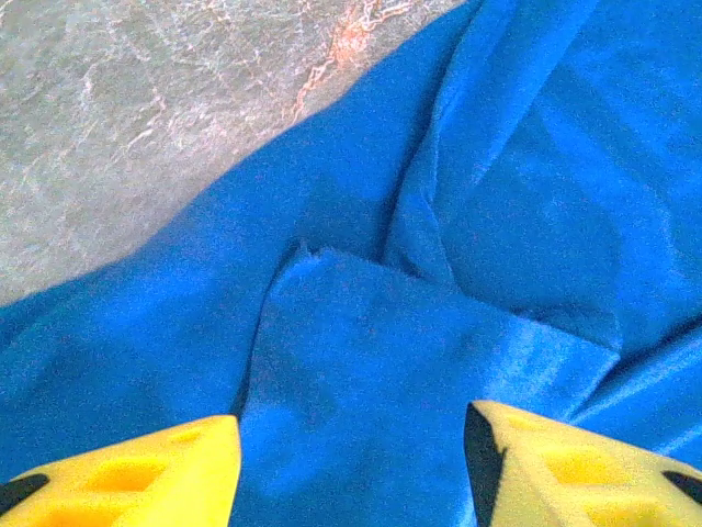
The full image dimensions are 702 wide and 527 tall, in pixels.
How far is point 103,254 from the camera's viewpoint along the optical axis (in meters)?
0.128

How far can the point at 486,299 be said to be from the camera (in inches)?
6.20

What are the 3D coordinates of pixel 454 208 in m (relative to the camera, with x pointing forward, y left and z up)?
(0.150, -0.038, 0.020)

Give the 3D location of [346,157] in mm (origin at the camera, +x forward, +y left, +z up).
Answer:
(137, 0, 34)

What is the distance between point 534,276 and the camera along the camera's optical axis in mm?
163

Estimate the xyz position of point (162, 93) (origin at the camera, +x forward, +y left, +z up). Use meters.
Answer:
(0.128, 0.055, 0.051)

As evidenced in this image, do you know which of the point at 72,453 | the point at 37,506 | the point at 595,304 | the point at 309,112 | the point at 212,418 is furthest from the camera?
the point at 595,304

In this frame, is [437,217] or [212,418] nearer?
[212,418]

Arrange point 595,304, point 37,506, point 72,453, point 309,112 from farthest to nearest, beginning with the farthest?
point 595,304 → point 309,112 → point 72,453 → point 37,506

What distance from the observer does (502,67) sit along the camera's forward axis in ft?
0.476

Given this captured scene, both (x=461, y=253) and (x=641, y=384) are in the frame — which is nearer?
(x=461, y=253)

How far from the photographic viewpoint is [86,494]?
60mm

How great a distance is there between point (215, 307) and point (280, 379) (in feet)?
0.098

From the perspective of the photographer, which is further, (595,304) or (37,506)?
(595,304)

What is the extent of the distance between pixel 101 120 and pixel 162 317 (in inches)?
2.38

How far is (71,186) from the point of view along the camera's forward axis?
0.124 meters

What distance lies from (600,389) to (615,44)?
0.447 ft

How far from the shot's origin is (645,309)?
7.04 inches

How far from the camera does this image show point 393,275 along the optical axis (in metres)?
0.138

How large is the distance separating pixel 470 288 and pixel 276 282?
0.231 feet

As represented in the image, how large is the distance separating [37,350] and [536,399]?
154 mm

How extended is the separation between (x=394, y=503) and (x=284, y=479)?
0.040 m

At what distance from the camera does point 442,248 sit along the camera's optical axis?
13.8 cm
